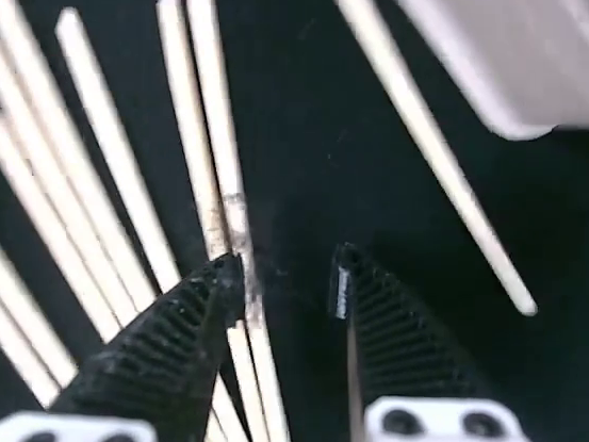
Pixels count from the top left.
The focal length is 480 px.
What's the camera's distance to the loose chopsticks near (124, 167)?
14.0 cm
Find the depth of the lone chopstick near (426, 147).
15.1 cm
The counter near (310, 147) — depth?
14.6 cm
